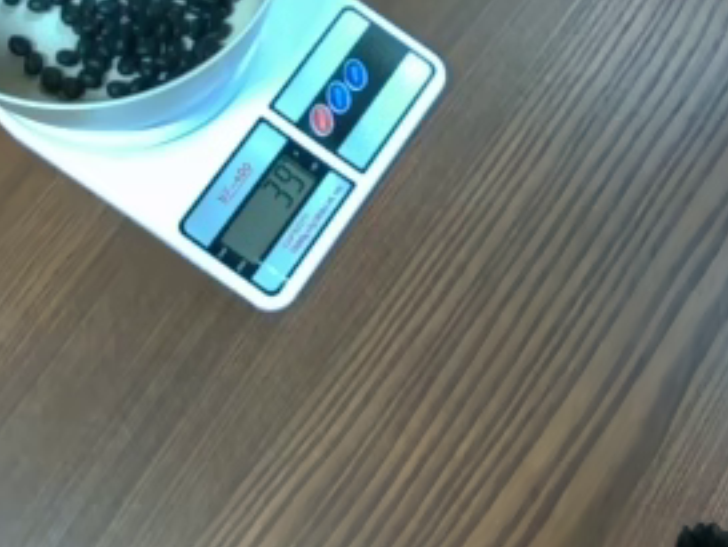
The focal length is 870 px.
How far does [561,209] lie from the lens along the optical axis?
0.433 metres

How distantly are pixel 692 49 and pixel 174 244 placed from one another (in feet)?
0.934

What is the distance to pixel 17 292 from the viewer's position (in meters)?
0.398

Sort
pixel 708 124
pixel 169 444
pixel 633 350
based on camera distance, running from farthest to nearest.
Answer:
pixel 708 124 → pixel 633 350 → pixel 169 444

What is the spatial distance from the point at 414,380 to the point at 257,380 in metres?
0.073

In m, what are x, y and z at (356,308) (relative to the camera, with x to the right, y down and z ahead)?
(-0.005, 0.016, 0.412)

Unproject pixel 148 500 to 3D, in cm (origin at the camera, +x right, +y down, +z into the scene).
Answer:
(-9.7, 10.2, 38.3)

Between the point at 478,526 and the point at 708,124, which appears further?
the point at 708,124

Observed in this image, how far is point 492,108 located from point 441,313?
109 mm

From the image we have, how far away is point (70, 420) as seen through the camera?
0.388 meters

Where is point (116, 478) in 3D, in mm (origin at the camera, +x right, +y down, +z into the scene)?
(-112, 93, 384)

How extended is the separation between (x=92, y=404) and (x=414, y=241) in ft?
0.558

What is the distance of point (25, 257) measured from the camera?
40.2 centimetres

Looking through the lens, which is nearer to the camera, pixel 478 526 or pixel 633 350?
pixel 478 526

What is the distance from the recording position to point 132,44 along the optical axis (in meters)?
0.385

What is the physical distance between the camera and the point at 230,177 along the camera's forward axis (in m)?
0.398

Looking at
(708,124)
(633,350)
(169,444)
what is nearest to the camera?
(169,444)

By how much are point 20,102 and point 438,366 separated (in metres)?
0.217

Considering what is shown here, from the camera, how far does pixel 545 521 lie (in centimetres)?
39.8

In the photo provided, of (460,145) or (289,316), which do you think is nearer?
(289,316)

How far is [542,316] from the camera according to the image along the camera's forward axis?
1.378 ft

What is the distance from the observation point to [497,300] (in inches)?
16.52

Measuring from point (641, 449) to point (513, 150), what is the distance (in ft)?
0.507
